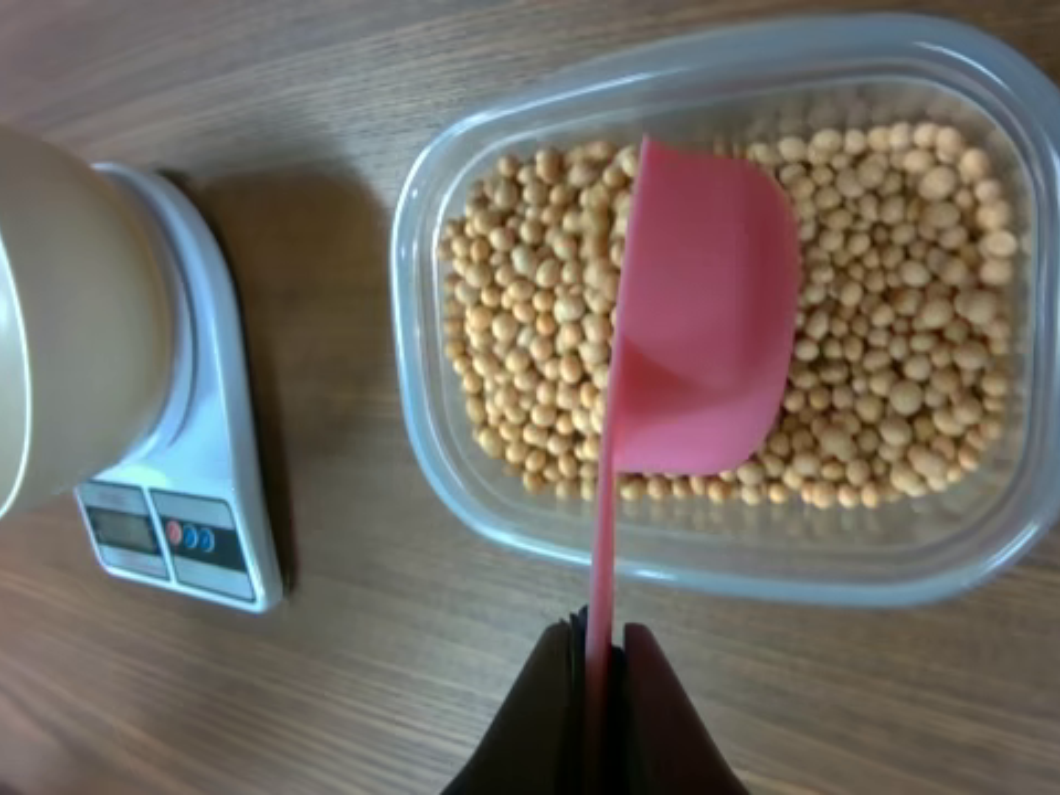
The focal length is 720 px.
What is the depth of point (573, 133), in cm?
17.3
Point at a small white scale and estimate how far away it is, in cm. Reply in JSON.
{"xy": [173, 506], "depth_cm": 35.8}
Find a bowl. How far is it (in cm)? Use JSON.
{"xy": [36, 301], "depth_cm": 23.8}
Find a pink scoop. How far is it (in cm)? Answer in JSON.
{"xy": [707, 290], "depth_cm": 12.9}
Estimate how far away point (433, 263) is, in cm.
19.3
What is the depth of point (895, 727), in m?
0.22
